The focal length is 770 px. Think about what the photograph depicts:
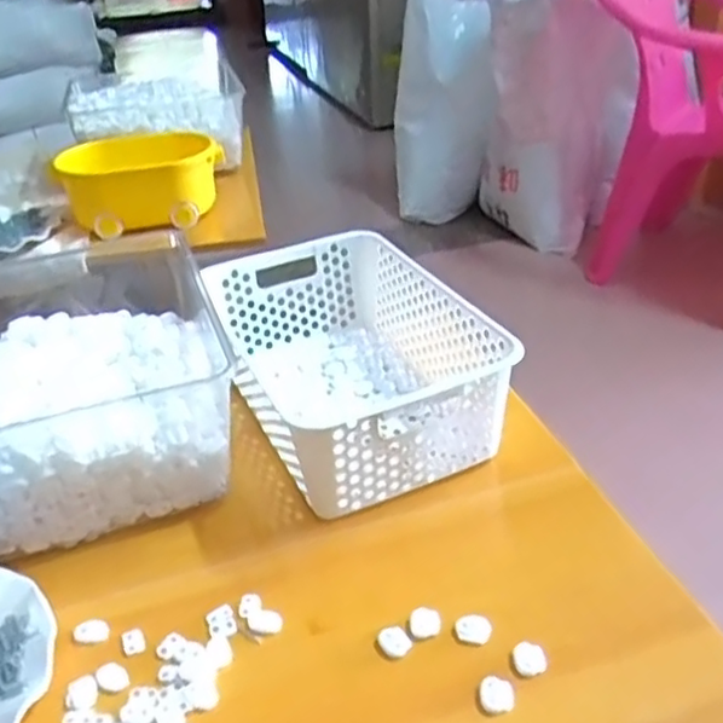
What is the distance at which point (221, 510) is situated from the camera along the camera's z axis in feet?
2.122

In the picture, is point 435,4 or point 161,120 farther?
point 435,4

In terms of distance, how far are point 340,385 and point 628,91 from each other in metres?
1.459

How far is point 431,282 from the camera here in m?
0.734

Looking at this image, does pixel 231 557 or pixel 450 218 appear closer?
pixel 231 557

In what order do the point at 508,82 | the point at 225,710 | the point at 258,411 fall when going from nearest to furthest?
the point at 225,710 < the point at 258,411 < the point at 508,82

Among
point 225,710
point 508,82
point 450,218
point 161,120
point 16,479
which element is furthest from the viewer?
point 450,218

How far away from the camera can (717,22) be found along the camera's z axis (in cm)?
201.6

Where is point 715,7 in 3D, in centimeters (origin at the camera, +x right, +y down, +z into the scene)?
(91.9, -91.9, 200.1)

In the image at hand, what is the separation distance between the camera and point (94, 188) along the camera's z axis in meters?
1.110

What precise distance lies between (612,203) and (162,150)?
1.281 metres

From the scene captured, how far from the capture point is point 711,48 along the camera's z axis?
1.699 m

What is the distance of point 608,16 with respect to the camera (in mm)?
1802

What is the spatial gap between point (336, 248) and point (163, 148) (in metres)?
0.450

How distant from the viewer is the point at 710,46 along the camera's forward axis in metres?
1.699

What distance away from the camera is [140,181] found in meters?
1.117

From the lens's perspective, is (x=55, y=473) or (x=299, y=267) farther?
(x=299, y=267)

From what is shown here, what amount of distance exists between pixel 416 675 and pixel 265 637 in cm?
10.9

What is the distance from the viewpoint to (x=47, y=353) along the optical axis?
67.3 centimetres

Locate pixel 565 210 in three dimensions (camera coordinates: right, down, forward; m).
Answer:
(0.563, -0.416, 2.127)

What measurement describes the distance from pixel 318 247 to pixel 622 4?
1358 mm

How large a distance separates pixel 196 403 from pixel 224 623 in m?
0.180

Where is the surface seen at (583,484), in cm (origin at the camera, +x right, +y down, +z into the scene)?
(18.7, 10.4, 65.0)
